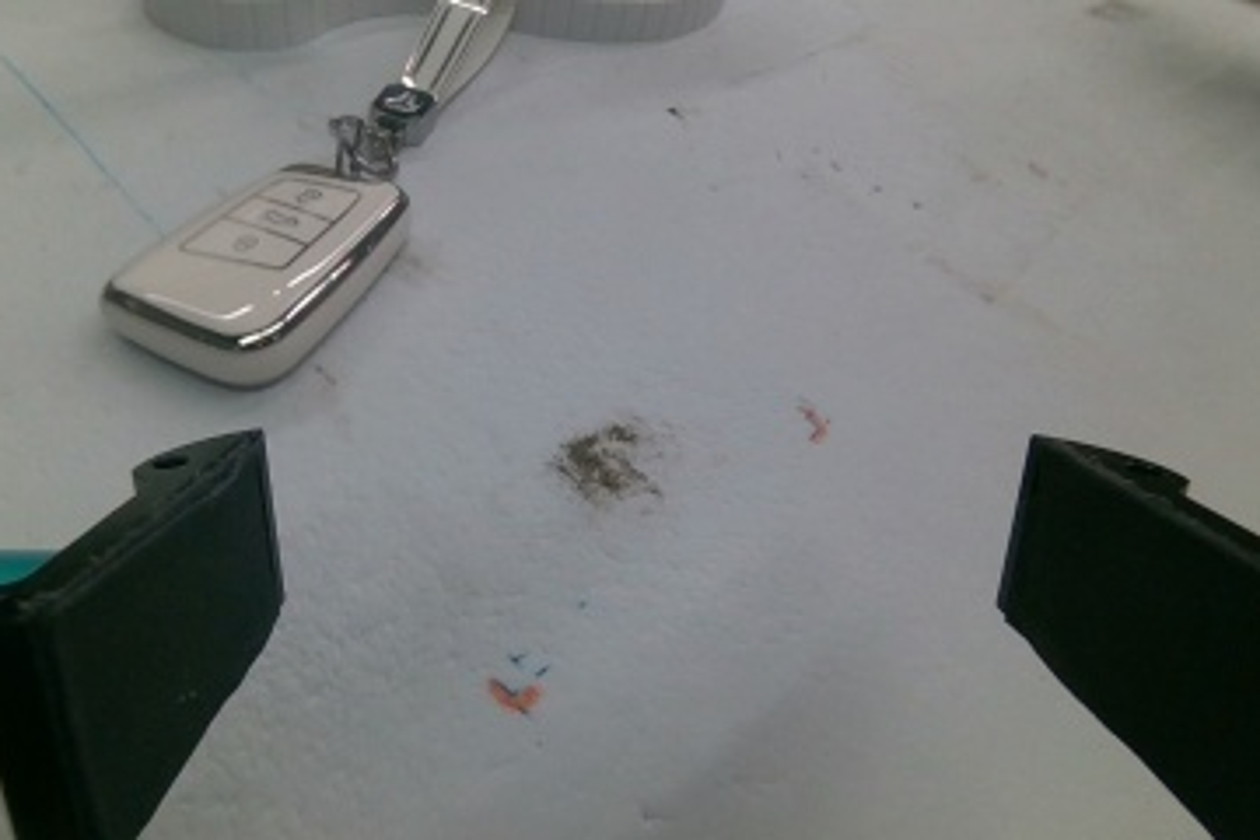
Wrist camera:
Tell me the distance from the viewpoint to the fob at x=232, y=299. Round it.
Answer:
16 centimeters.
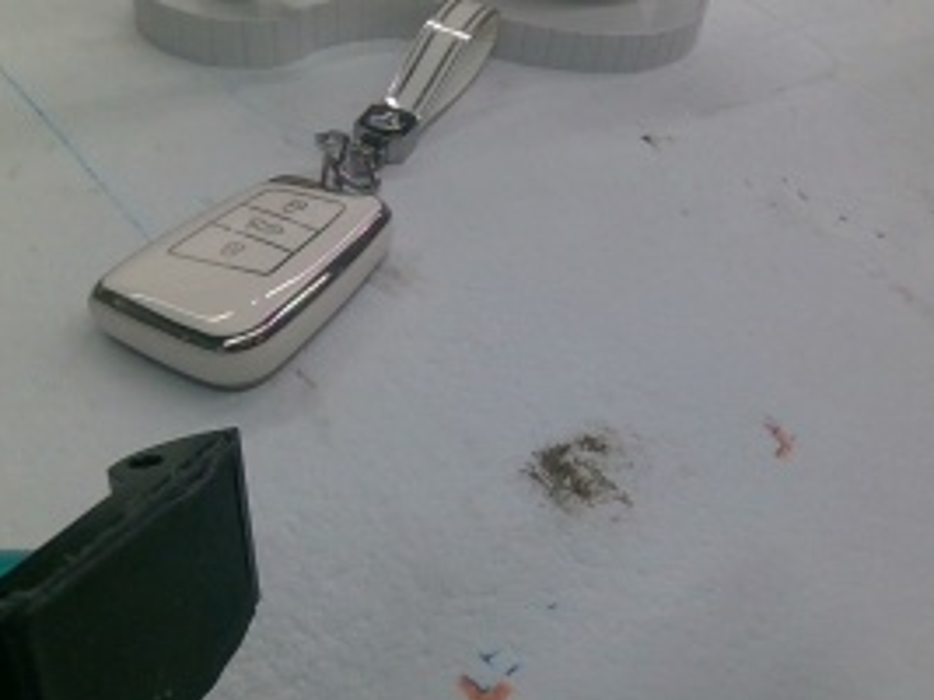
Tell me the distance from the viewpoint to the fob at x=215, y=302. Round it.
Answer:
16 centimeters.
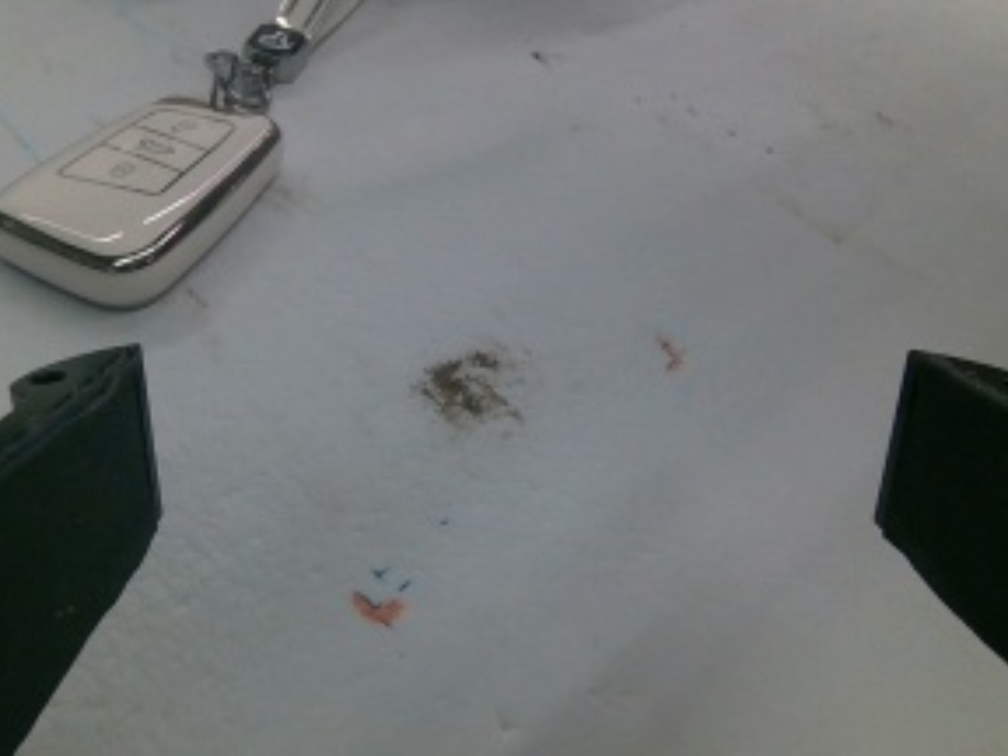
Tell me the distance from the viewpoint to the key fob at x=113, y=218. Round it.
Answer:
16 centimeters.
